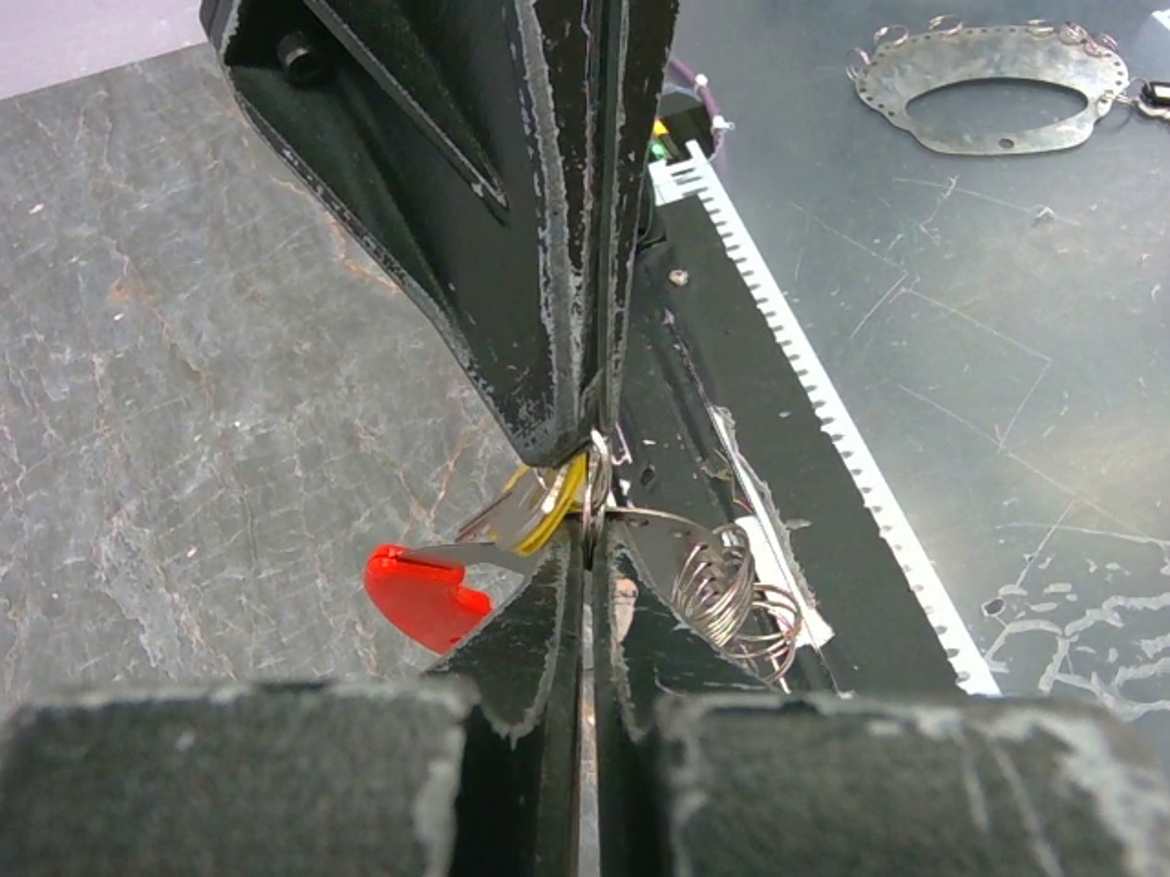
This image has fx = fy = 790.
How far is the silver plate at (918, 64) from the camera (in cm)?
50.4
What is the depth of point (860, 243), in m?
0.474
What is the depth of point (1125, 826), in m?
0.030
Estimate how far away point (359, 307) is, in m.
0.492
